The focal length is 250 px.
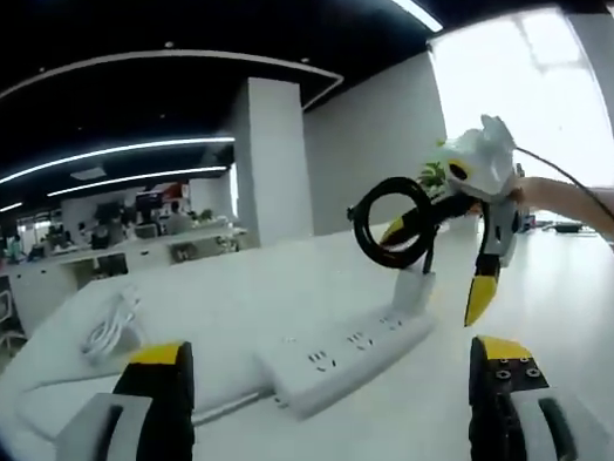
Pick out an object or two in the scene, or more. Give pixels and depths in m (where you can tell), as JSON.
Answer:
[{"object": "white charger", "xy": [411, 291], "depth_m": 0.249}, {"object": "bundled white cable", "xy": [109, 326]}, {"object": "white desk", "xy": [408, 439]}, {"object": "white power strip", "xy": [343, 356], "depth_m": 0.195}]

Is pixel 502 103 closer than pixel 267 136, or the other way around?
pixel 502 103

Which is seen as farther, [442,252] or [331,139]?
[331,139]

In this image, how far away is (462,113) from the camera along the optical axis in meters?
1.88

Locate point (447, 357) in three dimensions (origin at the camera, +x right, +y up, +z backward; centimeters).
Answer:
(13.6, -12.7, -19.3)

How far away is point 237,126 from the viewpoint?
3337mm

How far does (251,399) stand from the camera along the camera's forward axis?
179mm

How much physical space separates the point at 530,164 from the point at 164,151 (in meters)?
5.50

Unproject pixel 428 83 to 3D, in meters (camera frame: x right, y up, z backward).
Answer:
(1.279, 1.589, -2.099)

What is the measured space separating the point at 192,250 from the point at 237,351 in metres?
2.76

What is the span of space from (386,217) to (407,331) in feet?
9.66

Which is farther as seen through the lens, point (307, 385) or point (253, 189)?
point (253, 189)

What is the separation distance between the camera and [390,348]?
21.2cm

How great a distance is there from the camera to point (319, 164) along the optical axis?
390.2 centimetres

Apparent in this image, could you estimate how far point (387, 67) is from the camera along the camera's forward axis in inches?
97.60

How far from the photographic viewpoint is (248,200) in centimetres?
326.4

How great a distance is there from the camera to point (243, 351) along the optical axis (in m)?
0.27

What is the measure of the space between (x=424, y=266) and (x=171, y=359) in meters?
0.24
